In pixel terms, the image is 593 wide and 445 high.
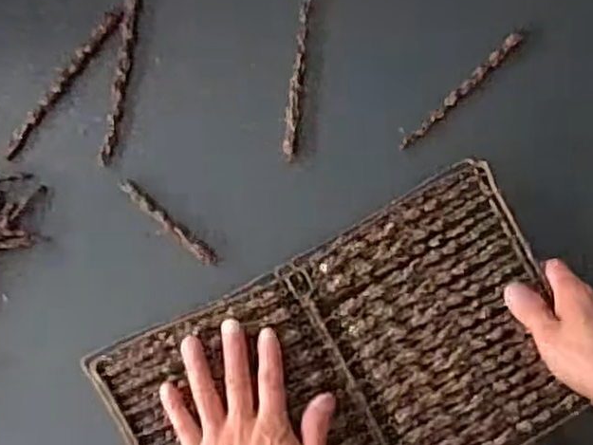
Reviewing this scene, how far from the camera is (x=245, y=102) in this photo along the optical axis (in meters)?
0.627

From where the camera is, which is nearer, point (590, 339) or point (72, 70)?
point (590, 339)

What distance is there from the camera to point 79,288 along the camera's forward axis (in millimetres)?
589

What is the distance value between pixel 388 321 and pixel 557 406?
6.01 inches

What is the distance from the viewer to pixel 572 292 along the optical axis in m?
0.513

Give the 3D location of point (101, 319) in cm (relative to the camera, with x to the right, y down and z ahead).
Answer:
(-15.9, 8.0, 58.8)

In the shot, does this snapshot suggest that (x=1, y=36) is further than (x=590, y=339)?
Yes

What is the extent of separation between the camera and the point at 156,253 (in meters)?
0.583

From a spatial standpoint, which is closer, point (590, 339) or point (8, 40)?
point (590, 339)

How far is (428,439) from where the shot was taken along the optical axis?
546 mm

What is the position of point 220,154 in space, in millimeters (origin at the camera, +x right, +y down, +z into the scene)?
(-65, -59, 618)

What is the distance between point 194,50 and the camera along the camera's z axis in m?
0.615

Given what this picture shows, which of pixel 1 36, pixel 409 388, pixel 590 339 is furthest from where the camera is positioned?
pixel 1 36

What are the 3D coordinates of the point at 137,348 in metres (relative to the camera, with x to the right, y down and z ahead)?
(-0.128, 0.103, 0.574)

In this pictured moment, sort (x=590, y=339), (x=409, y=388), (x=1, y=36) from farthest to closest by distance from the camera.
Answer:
(x=1, y=36), (x=409, y=388), (x=590, y=339)

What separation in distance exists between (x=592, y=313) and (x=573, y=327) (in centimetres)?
2.2

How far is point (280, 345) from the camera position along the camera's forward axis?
55.9 cm

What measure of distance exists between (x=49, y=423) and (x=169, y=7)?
0.363 m

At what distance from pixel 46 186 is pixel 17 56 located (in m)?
0.116

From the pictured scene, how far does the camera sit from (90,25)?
2.037ft

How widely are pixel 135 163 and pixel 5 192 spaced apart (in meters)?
0.106

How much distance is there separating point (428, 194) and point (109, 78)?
281 millimetres

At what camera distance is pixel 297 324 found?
1.842ft
